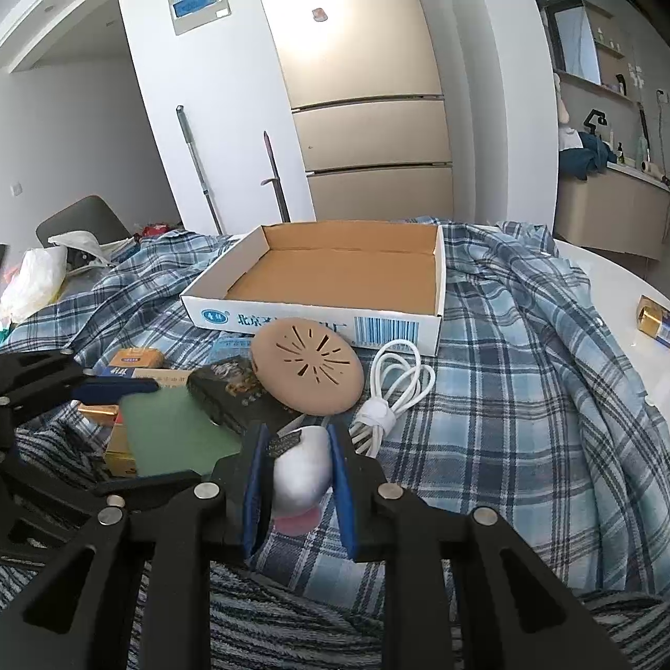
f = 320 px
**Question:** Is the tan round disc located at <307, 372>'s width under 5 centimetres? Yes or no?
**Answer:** No.

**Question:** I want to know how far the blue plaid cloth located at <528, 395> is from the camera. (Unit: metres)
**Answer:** Depth: 0.182 metres.

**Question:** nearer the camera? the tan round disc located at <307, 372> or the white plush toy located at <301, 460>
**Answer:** The white plush toy.

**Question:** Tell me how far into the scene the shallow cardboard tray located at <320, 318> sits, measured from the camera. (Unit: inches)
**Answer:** Roughly 9.4 inches.

